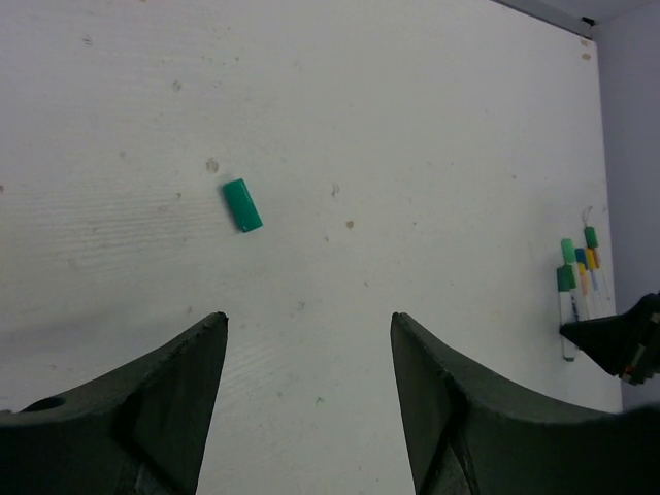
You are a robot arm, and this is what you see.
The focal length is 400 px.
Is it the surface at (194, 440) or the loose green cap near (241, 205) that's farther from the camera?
loose green cap near (241, 205)
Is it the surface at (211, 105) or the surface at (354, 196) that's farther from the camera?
surface at (354, 196)
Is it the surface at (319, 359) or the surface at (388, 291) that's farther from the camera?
surface at (388, 291)
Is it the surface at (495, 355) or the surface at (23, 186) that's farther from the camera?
surface at (495, 355)
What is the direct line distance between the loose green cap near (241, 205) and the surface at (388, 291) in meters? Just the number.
0.140
